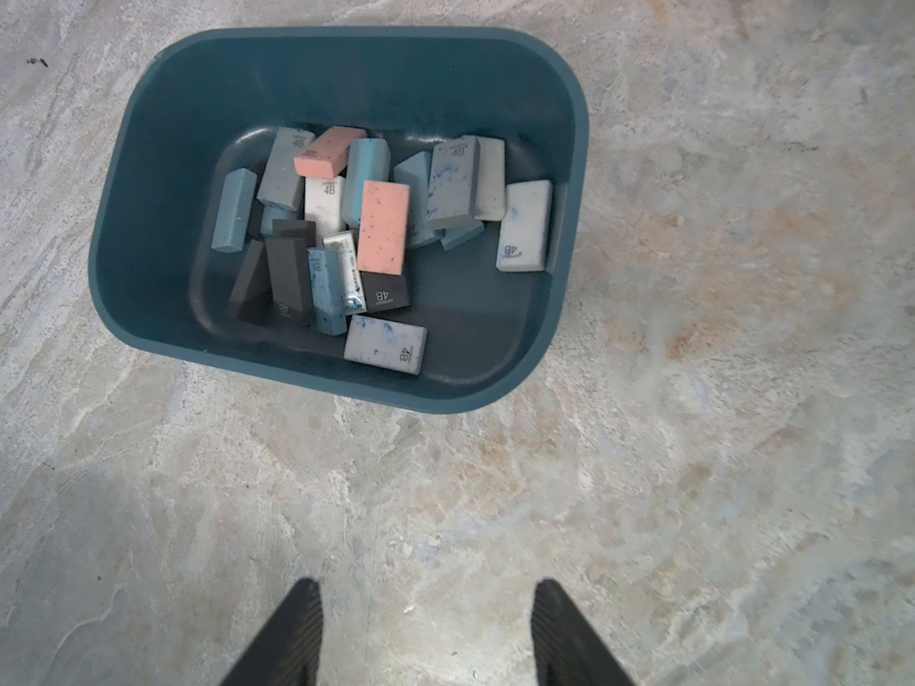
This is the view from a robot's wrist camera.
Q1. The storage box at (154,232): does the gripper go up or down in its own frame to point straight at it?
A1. Up.

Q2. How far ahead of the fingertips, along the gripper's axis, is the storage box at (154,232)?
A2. 0.202 m.

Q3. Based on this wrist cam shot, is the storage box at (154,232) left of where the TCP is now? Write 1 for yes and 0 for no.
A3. 1

